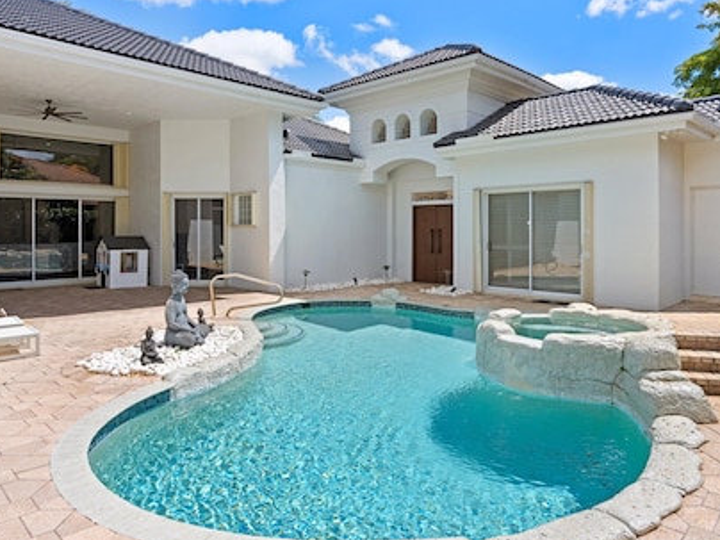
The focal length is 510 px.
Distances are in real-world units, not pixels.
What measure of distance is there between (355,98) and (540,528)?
15.1 meters

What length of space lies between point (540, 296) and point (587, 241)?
1.73 m

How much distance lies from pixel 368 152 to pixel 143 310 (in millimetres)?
8627

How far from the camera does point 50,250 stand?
14860 millimetres

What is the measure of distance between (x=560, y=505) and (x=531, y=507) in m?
0.23

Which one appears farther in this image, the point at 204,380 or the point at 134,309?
the point at 134,309

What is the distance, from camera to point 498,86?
15.3 meters

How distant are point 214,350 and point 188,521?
3858 millimetres

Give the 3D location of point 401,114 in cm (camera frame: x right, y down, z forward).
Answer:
(133, -492, 1586)

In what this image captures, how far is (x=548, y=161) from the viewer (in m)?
12.1

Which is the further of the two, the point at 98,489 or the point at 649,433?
the point at 649,433

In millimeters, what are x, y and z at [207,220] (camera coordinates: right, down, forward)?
(-4501, -1522, 15174)

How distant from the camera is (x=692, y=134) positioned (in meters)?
10.6

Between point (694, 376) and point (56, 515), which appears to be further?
point (694, 376)

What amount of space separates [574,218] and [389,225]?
654 cm

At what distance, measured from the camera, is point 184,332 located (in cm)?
770

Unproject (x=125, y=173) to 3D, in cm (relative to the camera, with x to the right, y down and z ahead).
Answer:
(-735, -307, 1600)

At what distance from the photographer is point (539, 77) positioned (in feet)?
52.5

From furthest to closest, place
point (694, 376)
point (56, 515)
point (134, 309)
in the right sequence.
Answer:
1. point (134, 309)
2. point (694, 376)
3. point (56, 515)

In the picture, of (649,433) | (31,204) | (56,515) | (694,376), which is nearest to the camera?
(56,515)

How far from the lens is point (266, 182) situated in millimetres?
13692

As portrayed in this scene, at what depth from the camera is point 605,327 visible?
8.57 m

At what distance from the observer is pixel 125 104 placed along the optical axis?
42.2 ft
